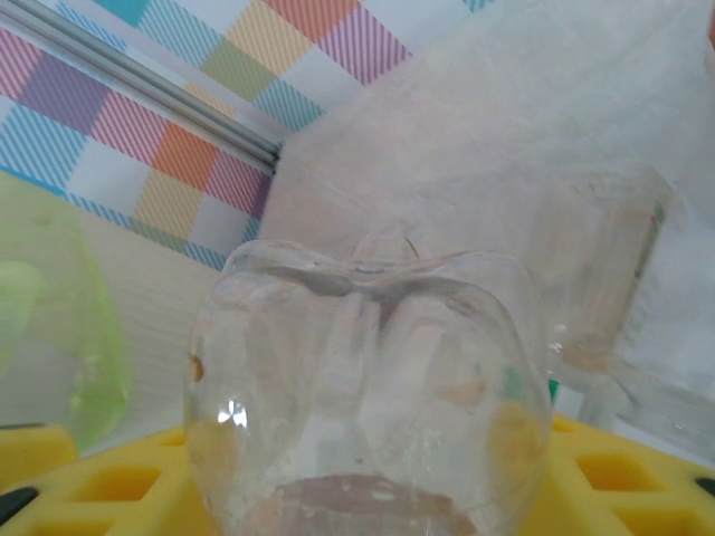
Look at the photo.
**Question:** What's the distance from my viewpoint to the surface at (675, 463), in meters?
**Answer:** The depth is 0.07 meters.

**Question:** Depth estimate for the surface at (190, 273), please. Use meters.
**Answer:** The camera is 0.41 meters from the surface at (190, 273).

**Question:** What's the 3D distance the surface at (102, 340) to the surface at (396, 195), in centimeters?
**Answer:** They're about 29 centimeters apart.

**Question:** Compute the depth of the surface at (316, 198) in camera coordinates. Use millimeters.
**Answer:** 570 millimeters from the camera.

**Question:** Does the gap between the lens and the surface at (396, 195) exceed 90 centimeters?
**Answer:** Nope.

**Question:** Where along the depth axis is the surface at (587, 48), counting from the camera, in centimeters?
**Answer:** Close to 33 centimeters.

